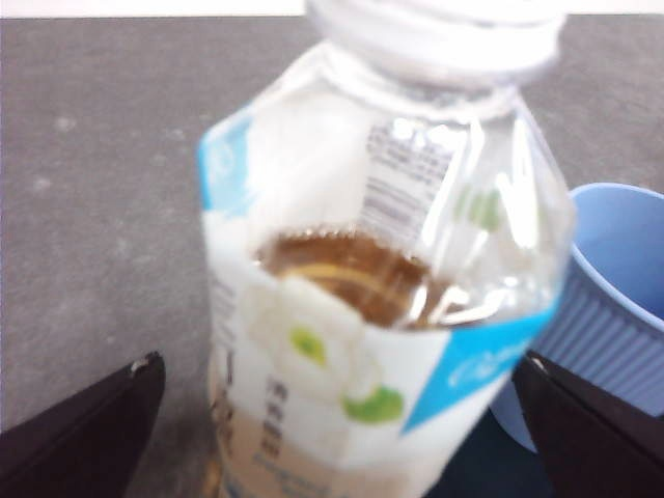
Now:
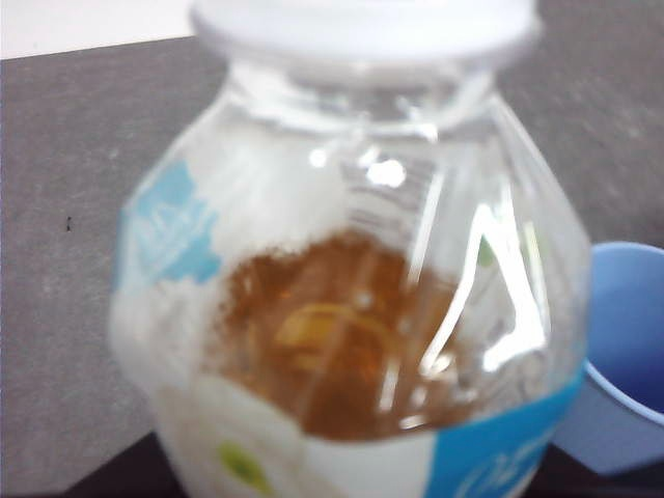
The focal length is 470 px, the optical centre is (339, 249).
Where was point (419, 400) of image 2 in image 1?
on the gripper
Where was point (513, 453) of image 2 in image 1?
on the gripper
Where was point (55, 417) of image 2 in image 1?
out of view
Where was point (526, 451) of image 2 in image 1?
on the gripper
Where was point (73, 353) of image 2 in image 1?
out of view
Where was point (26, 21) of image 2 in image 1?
out of view
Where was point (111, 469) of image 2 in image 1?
on the gripper
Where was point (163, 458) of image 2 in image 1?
on the gripper
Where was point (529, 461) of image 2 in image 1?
on the gripper
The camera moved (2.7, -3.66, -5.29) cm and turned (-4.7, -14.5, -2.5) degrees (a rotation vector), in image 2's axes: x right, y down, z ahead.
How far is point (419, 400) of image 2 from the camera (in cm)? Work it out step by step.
In image 1: it moves with the camera, so can't triangulate
Depth by eye ≈ 10.6 cm
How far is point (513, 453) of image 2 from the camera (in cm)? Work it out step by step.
In image 1: it moves with the camera, so can't triangulate
Depth by eye ≈ 7.5 cm
